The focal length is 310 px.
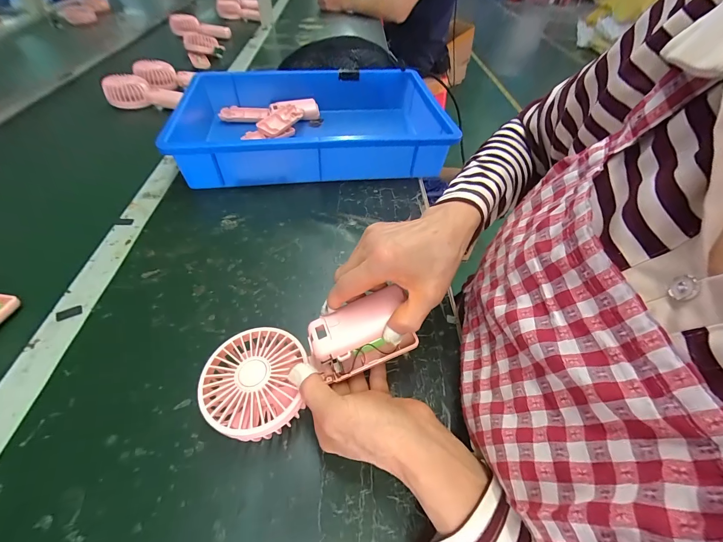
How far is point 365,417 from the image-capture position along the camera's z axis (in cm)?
20.1

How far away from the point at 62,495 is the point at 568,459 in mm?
342

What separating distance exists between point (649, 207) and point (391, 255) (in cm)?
14.7

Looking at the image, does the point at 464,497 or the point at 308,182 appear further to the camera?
the point at 308,182

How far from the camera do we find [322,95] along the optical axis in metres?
0.63

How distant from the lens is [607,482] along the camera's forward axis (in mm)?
136

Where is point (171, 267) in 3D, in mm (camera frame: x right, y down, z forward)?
(-233, -4, 377)

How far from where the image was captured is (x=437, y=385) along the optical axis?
0.30m

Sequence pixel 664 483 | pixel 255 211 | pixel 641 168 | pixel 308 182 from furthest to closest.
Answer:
pixel 308 182 > pixel 255 211 > pixel 641 168 > pixel 664 483

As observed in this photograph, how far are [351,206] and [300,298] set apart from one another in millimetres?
179

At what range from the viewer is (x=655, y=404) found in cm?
13.0

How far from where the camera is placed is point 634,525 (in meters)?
0.12

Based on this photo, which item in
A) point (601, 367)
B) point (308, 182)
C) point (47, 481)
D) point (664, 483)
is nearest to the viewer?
point (664, 483)

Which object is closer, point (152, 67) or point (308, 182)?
point (308, 182)

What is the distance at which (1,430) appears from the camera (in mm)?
255

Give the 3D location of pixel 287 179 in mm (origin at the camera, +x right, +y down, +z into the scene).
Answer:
(-116, -144, 484)

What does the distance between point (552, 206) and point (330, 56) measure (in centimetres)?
61.2

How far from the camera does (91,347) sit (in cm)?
30.4

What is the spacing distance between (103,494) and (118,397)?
0.07 meters

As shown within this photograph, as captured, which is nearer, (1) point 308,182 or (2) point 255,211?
(2) point 255,211

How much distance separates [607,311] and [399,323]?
130 mm

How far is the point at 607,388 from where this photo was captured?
146 mm

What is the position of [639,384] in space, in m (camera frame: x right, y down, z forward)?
(0.125, 0.051, 0.138)
